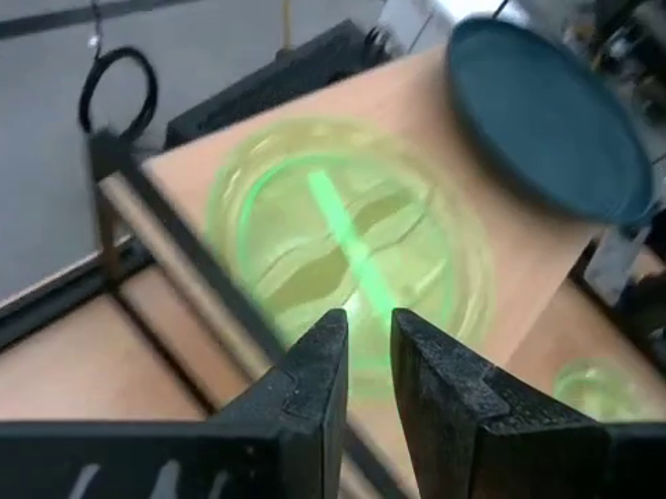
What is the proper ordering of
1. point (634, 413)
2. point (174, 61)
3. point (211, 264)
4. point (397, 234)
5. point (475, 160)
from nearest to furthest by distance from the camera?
point (211, 264) < point (397, 234) < point (475, 160) < point (634, 413) < point (174, 61)

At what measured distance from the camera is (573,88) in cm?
34.7

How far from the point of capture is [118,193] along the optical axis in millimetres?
164

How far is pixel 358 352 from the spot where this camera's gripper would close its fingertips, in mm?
97

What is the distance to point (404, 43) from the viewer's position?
4.379ft

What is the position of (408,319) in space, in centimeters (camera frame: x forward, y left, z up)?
(9.7, -1.6, -1.5)

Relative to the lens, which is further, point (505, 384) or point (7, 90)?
point (7, 90)

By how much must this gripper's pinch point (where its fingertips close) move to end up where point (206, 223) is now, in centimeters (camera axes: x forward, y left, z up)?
(9.3, 6.7, 3.2)

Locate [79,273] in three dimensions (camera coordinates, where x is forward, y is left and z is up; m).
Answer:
(0.293, 0.166, -0.016)

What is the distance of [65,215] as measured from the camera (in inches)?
45.54

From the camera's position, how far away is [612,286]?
1.672ft

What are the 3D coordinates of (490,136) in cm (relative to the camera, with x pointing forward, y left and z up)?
(28.5, -10.0, 7.2)

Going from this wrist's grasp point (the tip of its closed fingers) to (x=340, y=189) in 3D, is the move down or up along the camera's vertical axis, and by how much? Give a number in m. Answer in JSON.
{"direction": "up", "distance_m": 0.053}

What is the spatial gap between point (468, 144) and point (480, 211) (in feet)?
0.173

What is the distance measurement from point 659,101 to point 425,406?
88.1 centimetres

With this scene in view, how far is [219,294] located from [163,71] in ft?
5.009

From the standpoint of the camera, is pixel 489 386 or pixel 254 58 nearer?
pixel 489 386

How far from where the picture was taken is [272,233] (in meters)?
0.214

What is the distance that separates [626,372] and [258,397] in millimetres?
544

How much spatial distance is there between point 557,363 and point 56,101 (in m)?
1.440

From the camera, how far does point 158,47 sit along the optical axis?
1.506 metres

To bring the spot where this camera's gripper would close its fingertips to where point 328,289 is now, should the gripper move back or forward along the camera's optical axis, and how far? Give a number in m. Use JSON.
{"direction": "forward", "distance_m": 0.103}

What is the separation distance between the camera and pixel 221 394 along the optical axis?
0.309 meters

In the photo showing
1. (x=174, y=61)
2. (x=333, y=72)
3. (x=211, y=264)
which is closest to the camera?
(x=211, y=264)

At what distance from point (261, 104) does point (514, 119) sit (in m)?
0.592

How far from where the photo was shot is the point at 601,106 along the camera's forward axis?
347 millimetres

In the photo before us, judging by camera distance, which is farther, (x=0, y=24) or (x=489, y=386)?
(x=0, y=24)
